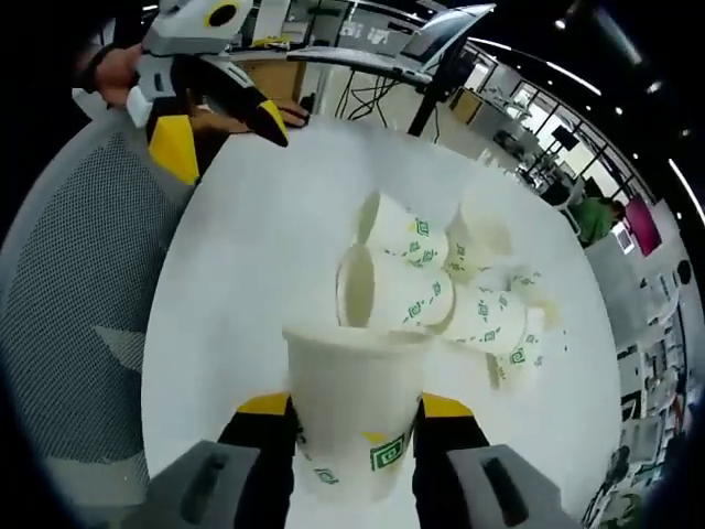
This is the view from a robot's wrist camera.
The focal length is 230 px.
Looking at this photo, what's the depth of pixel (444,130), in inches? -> Its depth is about 106.4 inches.
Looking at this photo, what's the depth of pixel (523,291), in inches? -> Its depth is about 9.5 inches.
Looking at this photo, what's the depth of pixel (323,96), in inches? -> Its depth is about 51.4 inches.
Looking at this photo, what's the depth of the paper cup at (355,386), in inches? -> Its depth is about 2.7 inches.
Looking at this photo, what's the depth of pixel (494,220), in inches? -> Its depth is about 8.3 inches.
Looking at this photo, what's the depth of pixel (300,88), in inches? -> Its depth is about 57.0 inches.
